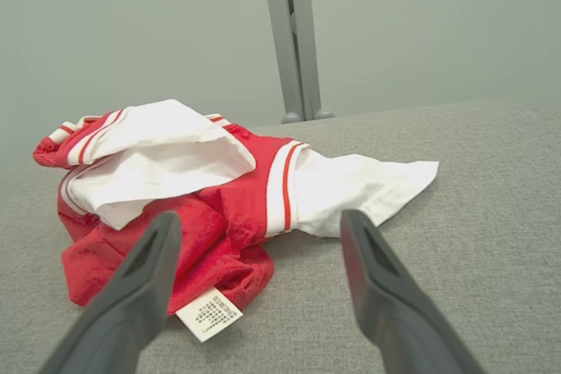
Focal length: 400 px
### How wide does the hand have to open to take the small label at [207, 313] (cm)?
2.6 centimeters

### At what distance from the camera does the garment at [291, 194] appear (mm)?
266 millimeters

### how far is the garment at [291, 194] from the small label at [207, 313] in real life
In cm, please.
9.4 centimeters

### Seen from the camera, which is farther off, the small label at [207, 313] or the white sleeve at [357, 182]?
the white sleeve

